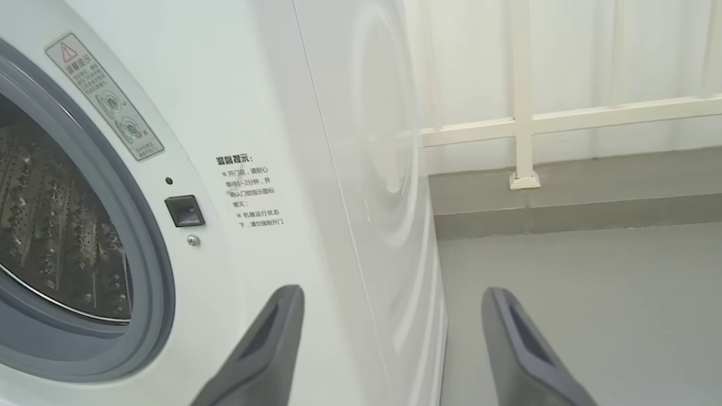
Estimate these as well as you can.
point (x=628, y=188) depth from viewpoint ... 101.7 cm
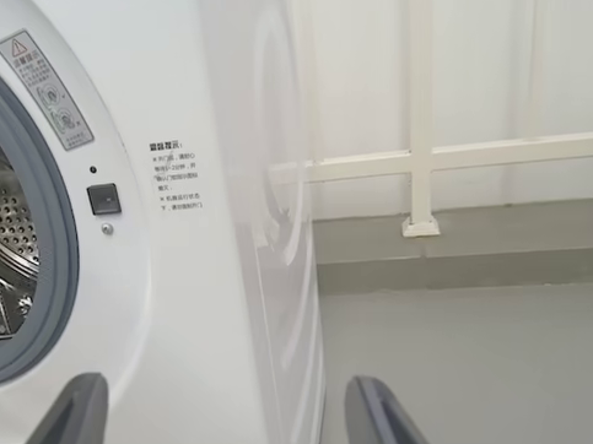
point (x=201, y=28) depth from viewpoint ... 35.8 cm
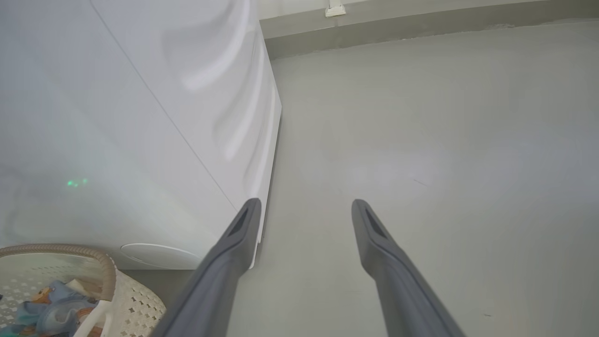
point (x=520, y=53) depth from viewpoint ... 61.5 cm
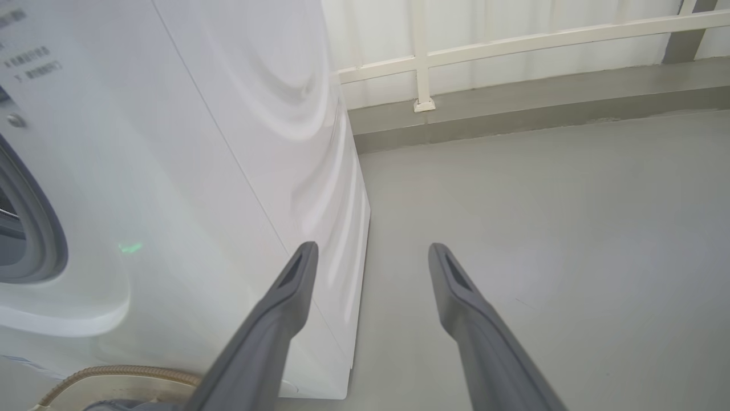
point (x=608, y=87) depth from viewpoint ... 84.3 cm
